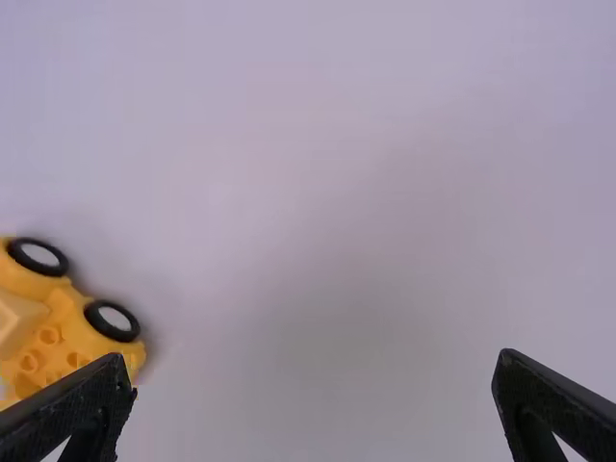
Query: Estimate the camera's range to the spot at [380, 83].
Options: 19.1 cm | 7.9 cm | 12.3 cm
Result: 19.1 cm
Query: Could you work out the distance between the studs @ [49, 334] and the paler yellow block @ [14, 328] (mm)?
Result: 17 mm
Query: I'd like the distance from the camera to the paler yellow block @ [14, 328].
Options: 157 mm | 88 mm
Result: 157 mm
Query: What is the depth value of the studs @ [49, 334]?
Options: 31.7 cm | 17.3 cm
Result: 17.3 cm
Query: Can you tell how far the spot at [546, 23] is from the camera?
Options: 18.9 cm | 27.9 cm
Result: 18.9 cm
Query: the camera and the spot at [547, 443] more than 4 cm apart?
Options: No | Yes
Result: Yes
